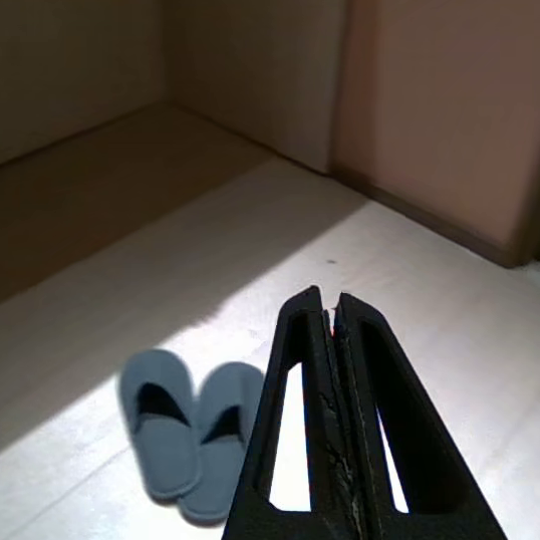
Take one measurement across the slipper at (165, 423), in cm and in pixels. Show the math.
Real size: about 8.9 cm
Opposite edges: (127, 430), (189, 420)
Apparent size = sqrt((189 - 127)^2 + (430 - 420)^2) = 63 px
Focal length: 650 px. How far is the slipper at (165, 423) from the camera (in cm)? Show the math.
Depth = focal length * real size / apparent size = 650 * 8.9 / 63 = 91.8 cm
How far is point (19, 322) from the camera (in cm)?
109.8
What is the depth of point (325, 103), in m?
1.360
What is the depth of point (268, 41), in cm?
137.0
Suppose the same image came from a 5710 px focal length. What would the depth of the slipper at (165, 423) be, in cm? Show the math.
Depth = focal length * real size / apparent size = 5710 * 8.9 / 63 = 806.7 cm
